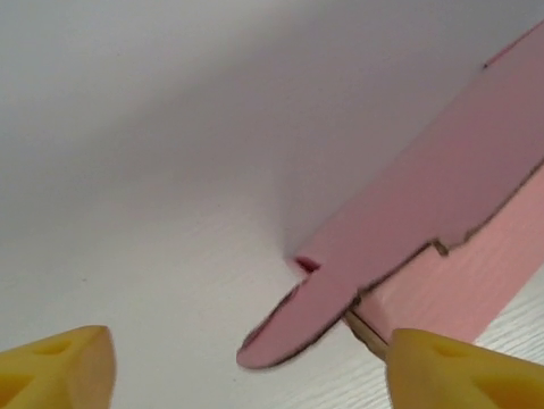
The range from the camera to the spot at pixel column 177, row 188 is 227 mm.
Along the camera's viewing axis, the spot at pixel column 56, row 145 is 221 mm out.
The distance between the lens and the spot at pixel column 68, row 251 is 220 mm.
The spot at pixel column 88, row 190 has a depth from the camera of 222 mm.
From the lens, the spot at pixel column 212, row 381 is about 220 mm away.
